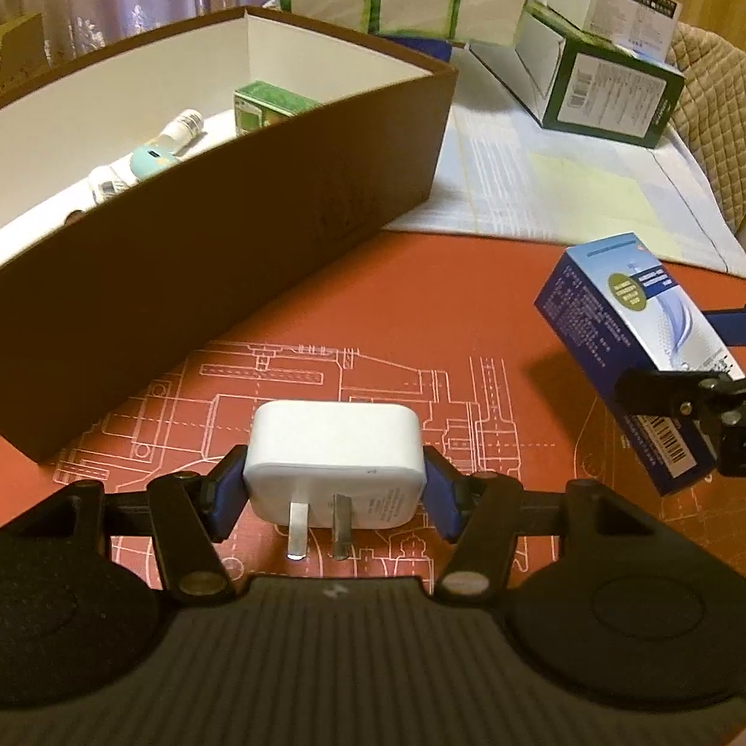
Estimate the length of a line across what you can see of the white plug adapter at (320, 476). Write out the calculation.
True size: about 5.3 cm
Edge pixels: (246, 484), (424, 466)
Size in the image = sqrt((424 - 246)^2 + (484 - 466)^2) = 179 px
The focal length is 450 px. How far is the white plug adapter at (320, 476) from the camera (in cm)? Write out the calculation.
Distance from the camera = focal length * true size / size in the image = 450 * 5.3 / 179 = 13.3 cm
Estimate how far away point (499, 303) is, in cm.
29.0
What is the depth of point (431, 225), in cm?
32.8
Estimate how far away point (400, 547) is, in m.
0.196
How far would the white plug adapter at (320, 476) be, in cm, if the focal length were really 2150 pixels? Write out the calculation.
Distance from the camera = focal length * true size / size in the image = 2150 * 5.3 / 179 = 63.7 cm
